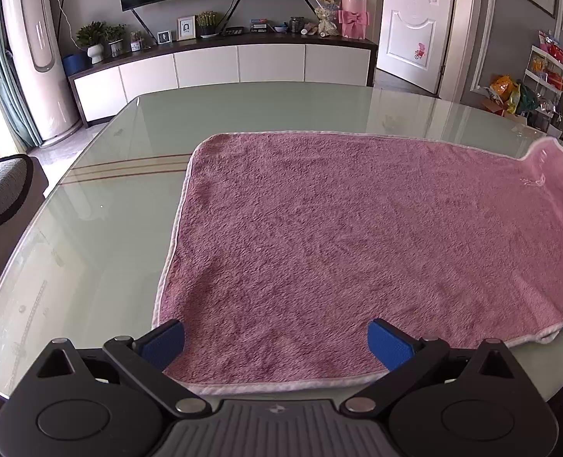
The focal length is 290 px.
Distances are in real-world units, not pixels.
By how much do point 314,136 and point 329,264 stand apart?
23.8cm

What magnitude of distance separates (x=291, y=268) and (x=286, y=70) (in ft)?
5.285

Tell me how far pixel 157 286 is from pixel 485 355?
253mm

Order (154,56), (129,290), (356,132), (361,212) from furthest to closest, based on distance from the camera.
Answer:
(154,56) > (356,132) > (361,212) > (129,290)

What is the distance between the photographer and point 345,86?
62.0cm

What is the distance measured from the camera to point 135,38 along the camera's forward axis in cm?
151.4

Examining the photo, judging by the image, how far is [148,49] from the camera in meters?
1.526

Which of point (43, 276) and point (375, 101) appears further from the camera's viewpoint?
point (375, 101)

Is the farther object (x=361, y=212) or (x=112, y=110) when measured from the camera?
(x=112, y=110)

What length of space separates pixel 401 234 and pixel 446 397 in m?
0.242

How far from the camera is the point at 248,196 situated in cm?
32.6

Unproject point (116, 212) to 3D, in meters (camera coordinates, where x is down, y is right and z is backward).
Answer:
(-0.024, -0.204, -0.320)

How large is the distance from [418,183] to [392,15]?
269.6cm

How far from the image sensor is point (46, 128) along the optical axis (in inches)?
60.81

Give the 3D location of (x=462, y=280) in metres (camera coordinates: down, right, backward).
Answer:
(0.047, 0.175, -0.239)

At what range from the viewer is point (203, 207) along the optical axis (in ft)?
1.033

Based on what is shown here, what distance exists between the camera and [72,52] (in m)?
1.454

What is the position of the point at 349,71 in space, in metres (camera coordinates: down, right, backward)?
(-0.941, 0.400, -1.520)

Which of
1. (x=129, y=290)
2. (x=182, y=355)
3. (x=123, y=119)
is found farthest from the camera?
(x=123, y=119)

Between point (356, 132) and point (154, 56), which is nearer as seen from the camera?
point (356, 132)

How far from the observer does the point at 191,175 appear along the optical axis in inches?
14.04

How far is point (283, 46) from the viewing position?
1433 millimetres

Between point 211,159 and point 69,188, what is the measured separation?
0.237 m
